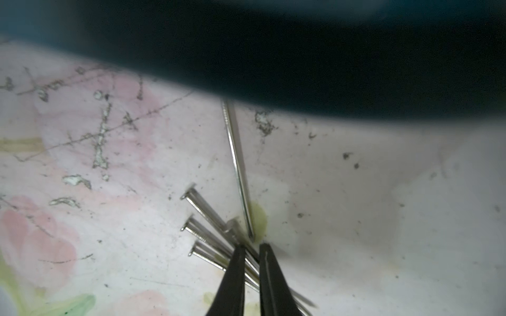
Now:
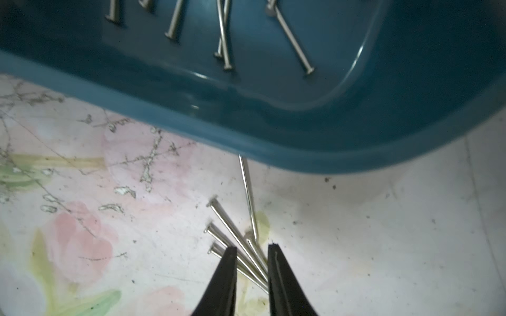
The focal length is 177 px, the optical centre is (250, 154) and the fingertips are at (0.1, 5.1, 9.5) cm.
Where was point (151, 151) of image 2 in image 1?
[101, 125]
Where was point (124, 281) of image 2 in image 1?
[96, 286]
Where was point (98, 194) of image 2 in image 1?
[44, 186]
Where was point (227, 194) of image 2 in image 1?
[208, 180]
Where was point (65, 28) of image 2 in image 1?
out of view
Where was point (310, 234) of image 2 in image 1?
[321, 229]
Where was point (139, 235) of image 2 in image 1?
[104, 234]
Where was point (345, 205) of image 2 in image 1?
[371, 190]
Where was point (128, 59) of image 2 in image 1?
out of view
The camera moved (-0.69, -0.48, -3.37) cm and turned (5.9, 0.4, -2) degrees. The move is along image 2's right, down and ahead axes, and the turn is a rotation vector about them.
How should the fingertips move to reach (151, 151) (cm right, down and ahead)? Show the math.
In image 1: (101, 125)
Lens distortion: small
Without the rotation = (101, 125) rotated by (-5.9, -0.4, 2) degrees = (102, 138)
Parallax in x = 102 - 151 = -49 px
Pixels from centre = 102 - 250 = -148 px
Depth = (focal length × move right - pixels from centre × move ahead) / parallax = (177 × (-0.69) - (-148) × (-3.37)) / (-49) = (-122.13 - 498.76) / (-49) = -620.89 / (-49) = 12.7 cm
Right of the camera = (x - centre x) × depth / focal length = (151 - 250) × 12.7 / 177 = -7.1 cm
Down from the camera = (y - centre y) × depth / focal length = (151 - 154) × 12.7 / 177 = -0.2 cm
Offset = (right, down, depth) - fingertips = (-7.1, -0.2, 12.7) - (0.1, 5.1, 9.5) = (-7.2, -5.3, 3.2) cm
Between the fingers? no
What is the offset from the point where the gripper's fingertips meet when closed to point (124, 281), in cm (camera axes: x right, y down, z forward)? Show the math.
In image 1: (96, 286)
Lens distortion: small
Without the rotation = (96, 286) rotated by (-5.9, -0.4, 2) degrees = (75, 312)
Parallax in x = 75 - 124 = -49 px
Pixels from centre = 75 - 250 = -175 px
Depth = (focal length × move right - pixels from centre × move ahead) / parallax = (177 × (-0.69) - (-175) × (-3.37)) / (-49) = (-122.13 - 589.75) / (-49) = -711.88 / (-49) = 14.5 cm
Right of the camera ≈ -10.4 cm
Down from the camera ≈ 9.8 cm
Offset = (right, down, depth) - fingertips = (-10.4, 9.8, 14.5) - (0.1, 5.1, 9.5) = (-10.5, 4.7, 5.0) cm
Between the fingers? no
